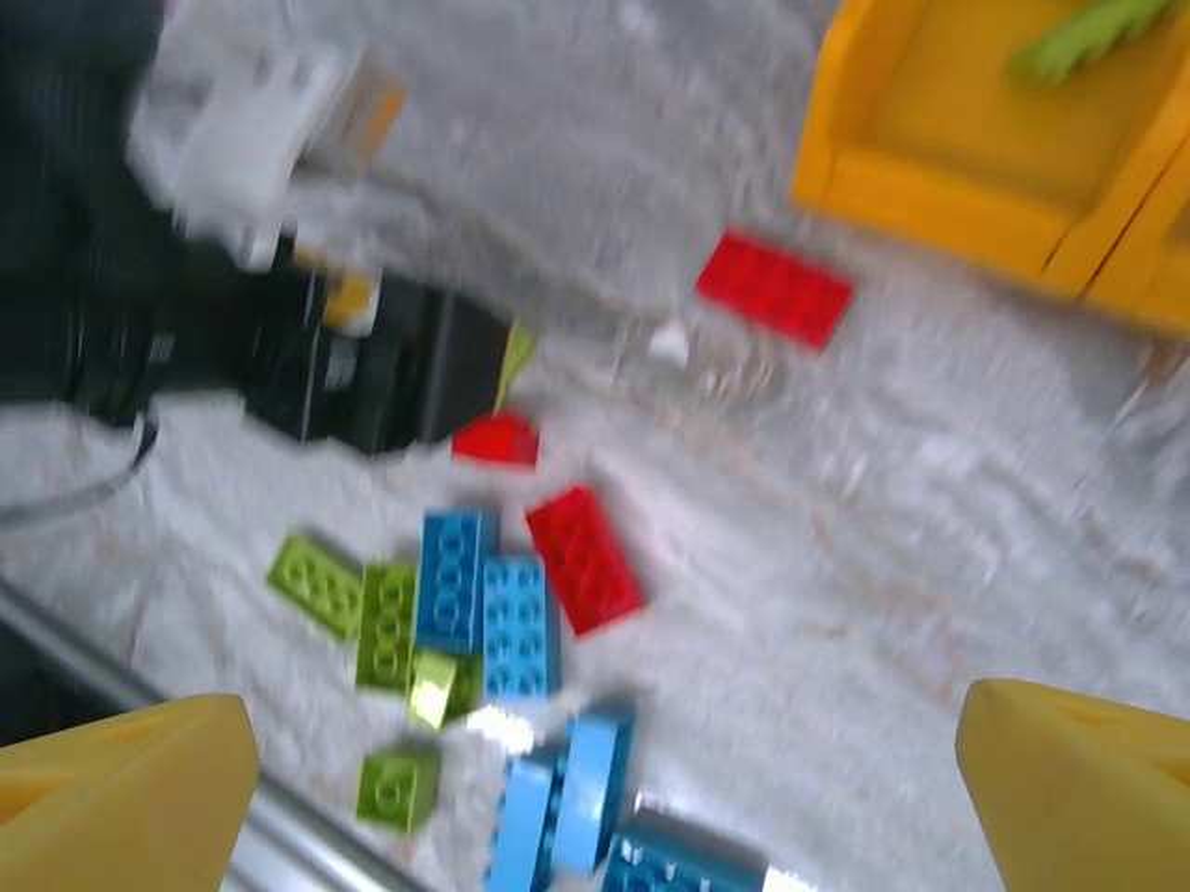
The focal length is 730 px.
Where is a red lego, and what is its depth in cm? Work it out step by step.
Position in the image: (757, 279)
Endpoints: (711, 258), (838, 319)
Size in pixels = √((838 - 711)² + (319 - 258)²) = 141 px
Real size ≈ 6.3 cm
Depth = focal length · real size / size in pixels = 730 · 6.3 / 141 = 32.6 cm
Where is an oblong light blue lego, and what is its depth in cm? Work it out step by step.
Position in the image: (540, 816)
Endpoints: (499, 815), (554, 822)
Size in pixels = √((554 - 499)² + (822 - 815)²) = 55 px
Real size ≈ 2.4 cm
Depth = focal length · real size / size in pixels = 730 · 2.4 / 55 = 31.9 cm
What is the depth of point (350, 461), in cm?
40.0
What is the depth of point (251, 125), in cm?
22.5
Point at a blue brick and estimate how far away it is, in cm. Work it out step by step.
Position in the image: (456, 537)
Endpoints: (446, 653), (463, 509)
Size in pixels = √((463 - 446)² + (653 - 509)²) = 145 px
Real size ≈ 6.8 cm
Depth = focal length · real size / size in pixels = 730 · 6.8 / 145 = 34.2 cm
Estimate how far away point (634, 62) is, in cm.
37.9
